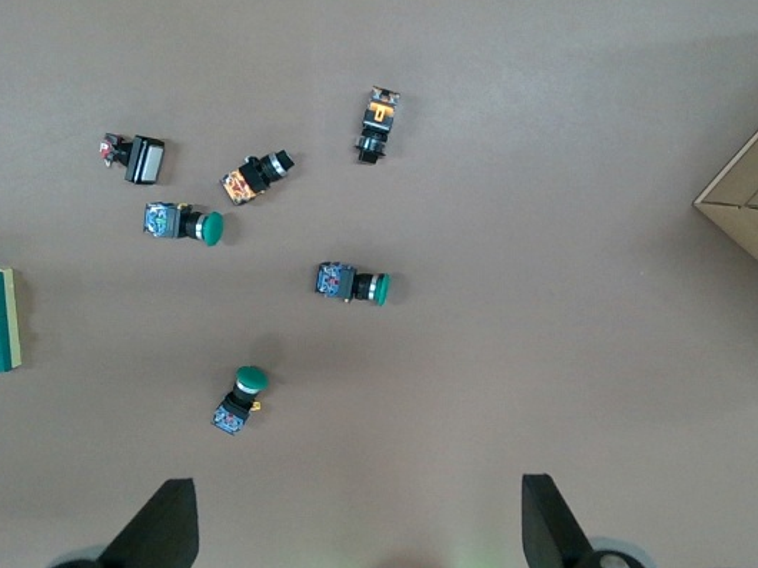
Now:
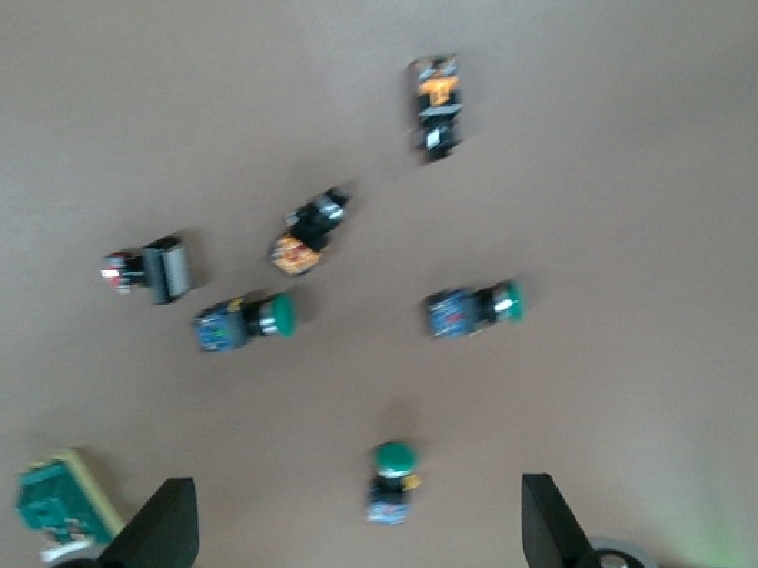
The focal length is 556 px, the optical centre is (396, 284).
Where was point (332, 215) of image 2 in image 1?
[276, 170]
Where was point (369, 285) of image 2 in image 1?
[284, 234]
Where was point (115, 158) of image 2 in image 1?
[145, 69]
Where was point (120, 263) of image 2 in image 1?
[114, 142]
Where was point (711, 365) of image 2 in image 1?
[520, 408]
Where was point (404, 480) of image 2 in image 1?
[254, 399]
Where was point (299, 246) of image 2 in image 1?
[242, 181]
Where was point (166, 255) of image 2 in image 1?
[149, 148]
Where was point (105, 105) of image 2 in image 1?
[154, 31]
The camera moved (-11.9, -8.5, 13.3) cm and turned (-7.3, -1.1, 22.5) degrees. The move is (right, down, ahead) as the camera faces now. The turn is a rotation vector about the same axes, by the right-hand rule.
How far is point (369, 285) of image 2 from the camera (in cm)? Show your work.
Match in image 1: (284, 234)
Lens distortion: small
With the camera's turn undone = (284, 234) rotated by (7.3, 1.1, -22.5) degrees = (269, 209)
Disparity in x = 269 − 369 = -100 px
Pixels from centre = 269 − 396 = -127 px
Depth = (focal length × move right − pixels from centre × move ahead) / disparity = (556 × (-11.9) − (-127) × 13.3) / (-100) = (-6616.4 − (-1689.1)) / (-100) = -4927.3 / (-100) = 49.3 cm
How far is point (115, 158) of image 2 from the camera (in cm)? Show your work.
Match in image 1: (145, 69)
Lens distortion: small
With the camera's turn undone = (145, 69) rotated by (7.3, 1.1, -22.5) degrees = (67, 105)
Disparity in y = 105 − 158 = -53 px
Pixels from centre = 105 − 284 = -179 px
Depth = (focal length × move down − pixels from centre × move ahead) / disparity = (556 × (-8.5) − (-179) × 13.3) / (-53) = (-4726 − (-2380.7)) / (-53) = -2345.3 / (-53) = 44.3 cm
